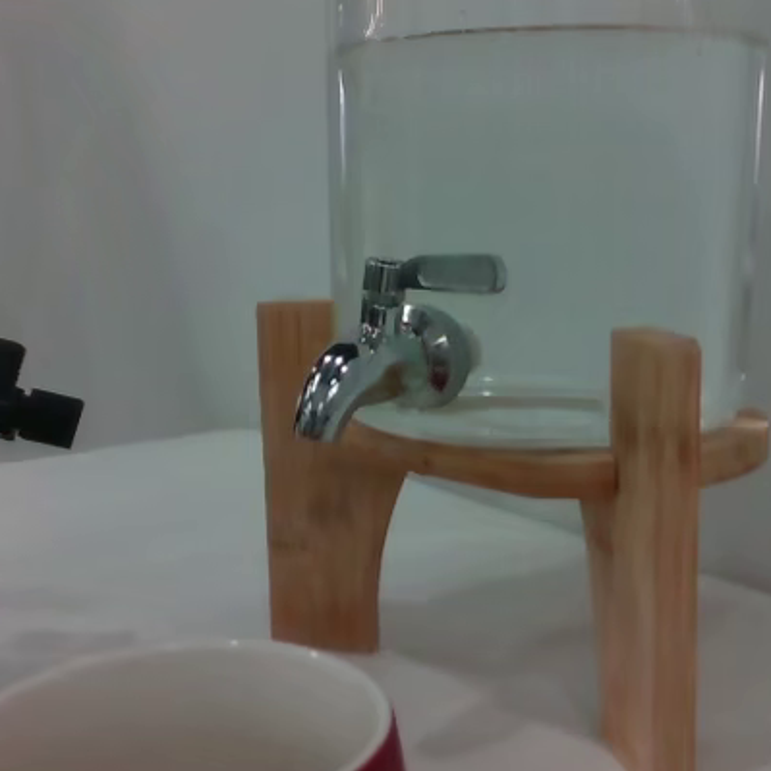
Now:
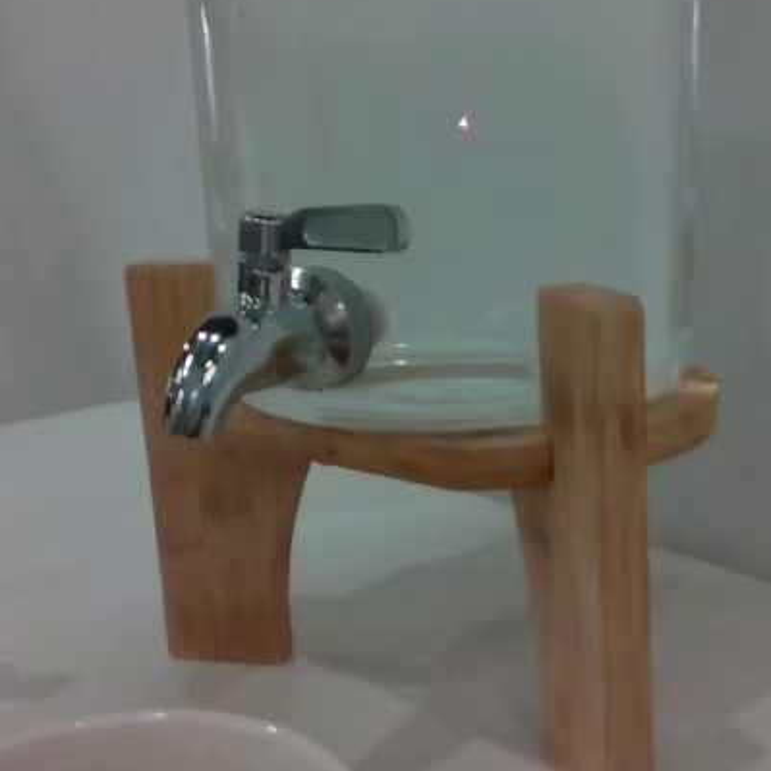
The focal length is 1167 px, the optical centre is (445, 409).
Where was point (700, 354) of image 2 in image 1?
[755, 399]
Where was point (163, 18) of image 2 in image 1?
[280, 82]
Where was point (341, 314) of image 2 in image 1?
[443, 345]
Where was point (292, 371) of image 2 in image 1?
[400, 391]
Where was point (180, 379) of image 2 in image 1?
[309, 394]
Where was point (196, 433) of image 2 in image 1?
[318, 437]
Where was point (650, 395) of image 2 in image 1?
[705, 425]
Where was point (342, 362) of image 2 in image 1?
[441, 387]
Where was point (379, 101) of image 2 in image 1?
[483, 170]
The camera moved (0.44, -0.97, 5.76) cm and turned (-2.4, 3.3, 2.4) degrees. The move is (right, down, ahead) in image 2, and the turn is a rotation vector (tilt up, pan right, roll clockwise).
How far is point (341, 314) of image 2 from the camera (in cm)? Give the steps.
Same point in image 1: (443, 345)
Lens distortion: small
With the camera's turn undone = (443, 345) rotated by (2.4, -3.3, -2.4) degrees = (372, 297)
Disparity in x = 372 - 341 = 31 px
Pixels from centre = 372 - 445 = -73 px
Depth = (focal length × move right - pixels from centre × move ahead) / disparity = (1167 × 0.44 - (-73) × 5.76) / 31 = (513.48 - (-420.48)) / 31 = 933.96 / 31 = 30.1 cm
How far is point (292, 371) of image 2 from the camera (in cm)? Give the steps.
Same point in image 1: (400, 391)
Lens distortion: small
With the camera's turn undone = (400, 391) rotated by (2.4, -3.3, -2.4) degrees = (331, 345)
Disparity in x = 331 - 292 = 39 px
Pixels from centre = 331 - 445 = -114 px
Depth = (focal length × move right - pixels from centre × move ahead) / disparity = (1167 × 0.44 - (-114) × 5.76) / 39 = (513.48 - (-656.64)) / 39 = 1170.12 / 39 = 30.0 cm
